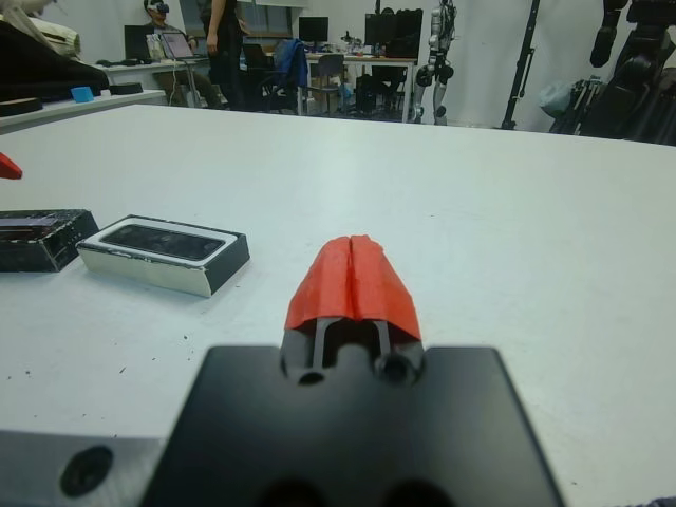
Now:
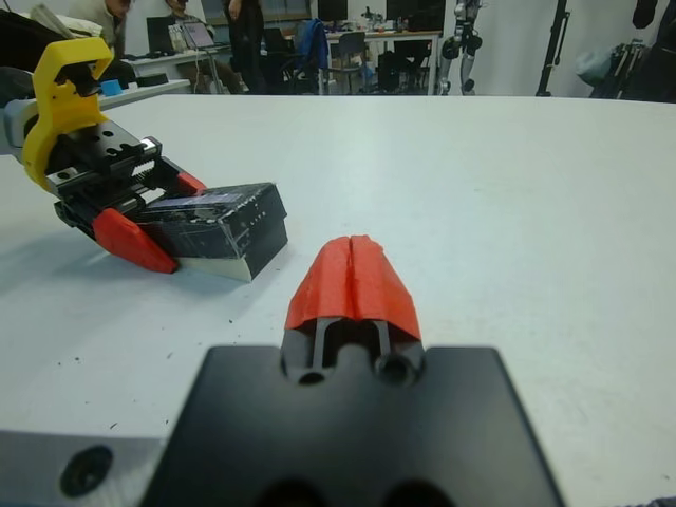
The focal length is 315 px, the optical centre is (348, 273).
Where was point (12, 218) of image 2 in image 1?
out of view
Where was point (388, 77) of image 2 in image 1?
[365, 99]
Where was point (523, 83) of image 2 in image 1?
[491, 112]
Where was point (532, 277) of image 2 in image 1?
[476, 297]
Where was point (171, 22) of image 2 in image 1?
[150, 31]
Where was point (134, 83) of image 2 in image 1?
[107, 91]
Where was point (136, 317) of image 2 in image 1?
[91, 331]
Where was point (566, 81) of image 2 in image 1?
[530, 113]
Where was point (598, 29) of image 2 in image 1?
[560, 65]
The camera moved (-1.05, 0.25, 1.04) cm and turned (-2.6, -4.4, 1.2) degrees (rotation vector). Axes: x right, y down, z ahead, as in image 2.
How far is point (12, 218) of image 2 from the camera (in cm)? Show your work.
In image 1: out of view, so can't triangulate
Depth ≈ 27.7 cm
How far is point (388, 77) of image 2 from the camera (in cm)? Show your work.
In image 1: (365, 99)
Lens distortion: small
Corrected for the turn = (365, 99) rotated by (2.6, 4.4, -1.2) degrees = (386, 78)
Parallax in x = 386 - 388 = -2 px, too small to triangulate
Depth ≈ 264.7 cm
